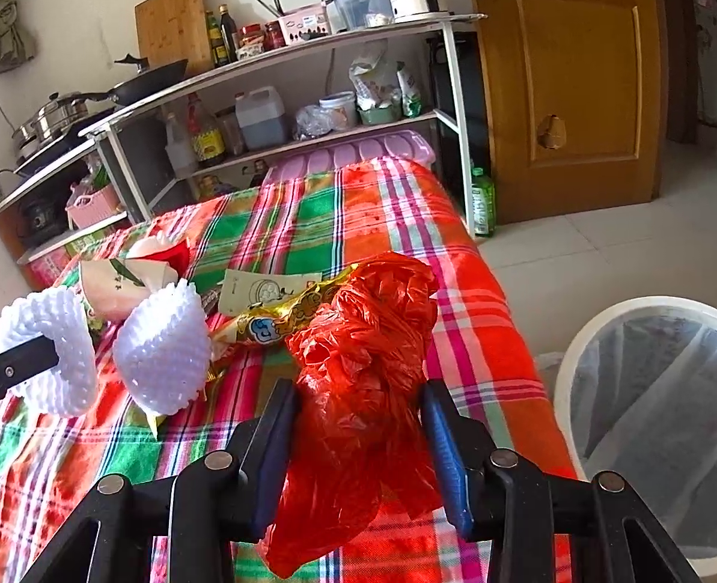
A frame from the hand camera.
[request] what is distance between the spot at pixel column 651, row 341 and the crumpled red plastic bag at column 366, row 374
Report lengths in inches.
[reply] Roughly 12.4 in.
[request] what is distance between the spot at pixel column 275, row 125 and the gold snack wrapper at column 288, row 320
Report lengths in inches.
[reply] Roughly 44.7 in.
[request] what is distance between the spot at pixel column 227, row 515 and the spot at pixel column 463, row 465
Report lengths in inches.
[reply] Roughly 2.0 in.
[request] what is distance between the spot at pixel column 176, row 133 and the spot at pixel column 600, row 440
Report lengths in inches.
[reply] Roughly 55.8 in.
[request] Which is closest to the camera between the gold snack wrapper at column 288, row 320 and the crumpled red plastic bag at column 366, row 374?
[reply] The crumpled red plastic bag is in front.
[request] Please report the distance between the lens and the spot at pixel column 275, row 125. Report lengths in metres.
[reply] Somewhere near 1.162 m.
